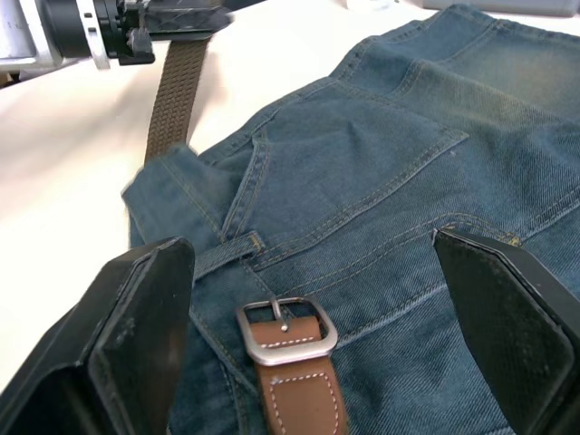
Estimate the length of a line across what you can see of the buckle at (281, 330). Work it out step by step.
Real size ≈ 4.2 cm
Edge pixels: (244, 337), (331, 323)
Size in the image = √((331 − 244)² + (337 − 323)²) = 88 px
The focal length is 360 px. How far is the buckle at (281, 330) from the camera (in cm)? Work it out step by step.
Distance = focal length × real size / size in the image = 360 × 4.2 / 88 = 17.2 cm
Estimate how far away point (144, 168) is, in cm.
27.8
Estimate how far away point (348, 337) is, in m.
0.18
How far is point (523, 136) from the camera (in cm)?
25.1
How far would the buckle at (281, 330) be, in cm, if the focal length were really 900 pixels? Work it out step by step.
Distance = focal length × real size / size in the image = 900 × 4.2 / 88 = 43.0 cm
